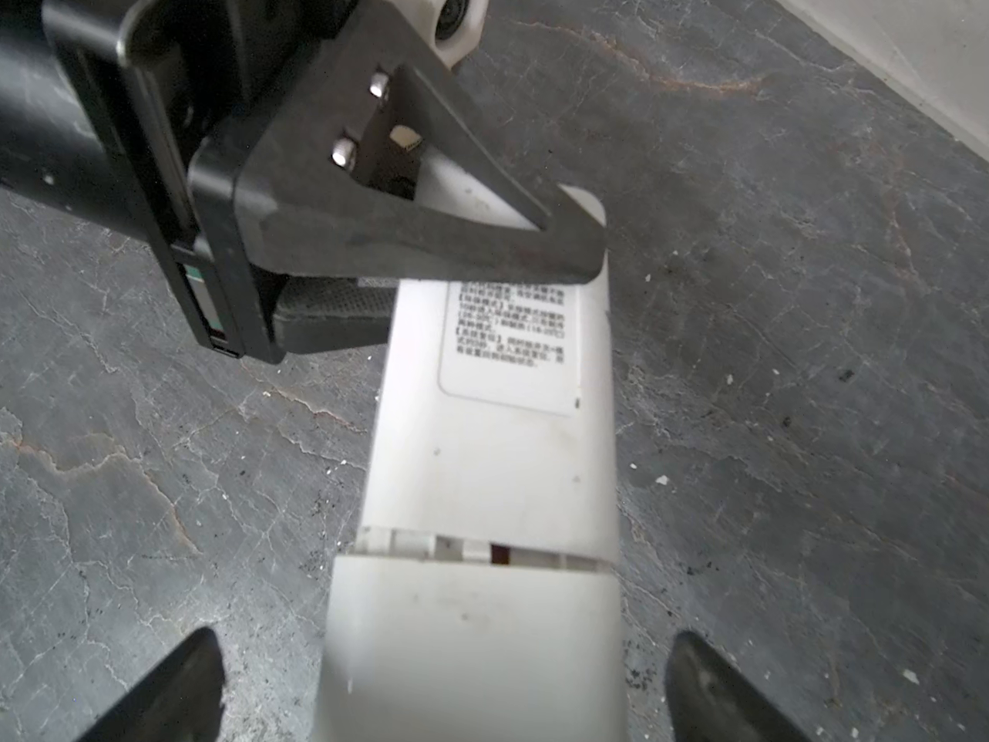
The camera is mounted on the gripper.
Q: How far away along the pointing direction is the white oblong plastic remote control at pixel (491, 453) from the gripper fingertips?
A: 2.3 cm
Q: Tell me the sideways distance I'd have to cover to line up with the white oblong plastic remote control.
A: Right by 1.0 cm
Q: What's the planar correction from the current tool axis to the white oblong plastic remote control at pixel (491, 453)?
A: Right by 1.0 cm, up by 2.5 cm
